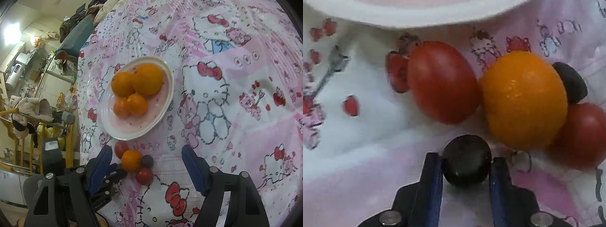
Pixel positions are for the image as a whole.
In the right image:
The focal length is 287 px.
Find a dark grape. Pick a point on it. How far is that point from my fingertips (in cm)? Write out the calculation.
Where the fingertips would meet: at (463, 166), depth ≈ 13.1 cm
Dark grape: at (466, 159), depth ≈ 11.9 cm
Ahead = object depth - fingertip depth = 11.9 - 13.1 = -1.2 cm
Right of the fingertips ≈ 0.1 cm
Down from the fingertips ≈ -0.6 cm
Straight-line distance = √(ahead² + right² + down²) = √((-1.2)² + 0.1² + (-0.6)²) = 1.3 cm
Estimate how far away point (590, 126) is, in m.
0.123
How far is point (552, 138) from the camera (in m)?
0.118
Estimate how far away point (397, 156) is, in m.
0.131
